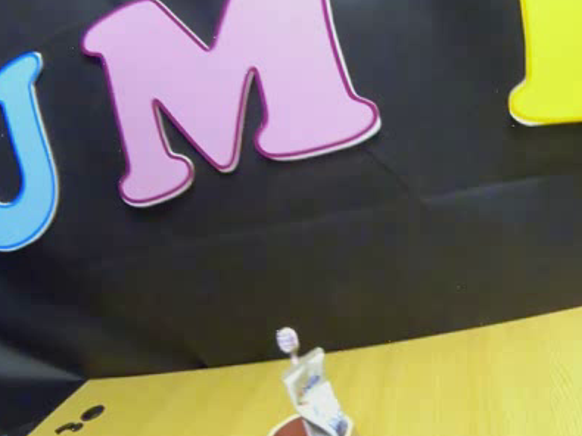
Is the toothpaste seen at (317, 401) nearer the camera than the point at (229, 122) is?
[1] No [2] Yes
-> [2]
Distance from camera: which is greater, the point at (162, 103) or the point at (130, 289)?
[1] the point at (162, 103) [2] the point at (130, 289)
-> [2]
Compute the norm of the vector from the toothpaste seen at (317, 401) to the point at (162, 103).
[1] 21.1 centimetres [2] 45.7 centimetres
-> [2]
Could you estimate how far the point at (270, 401) is from the camera?
[1] 60.0 centimetres [2] 31.7 centimetres
-> [1]
Straight-line distance, the point at (395, 423) to the point at (270, 401)?
[1] 20.2 centimetres [2] 43.0 centimetres
-> [1]
how far past the point at (395, 423) is the point at (426, 279), depth-wise
[1] 5.5 centimetres [2] 15.2 centimetres [3] 25.4 centimetres [4] 9.1 centimetres
-> [2]
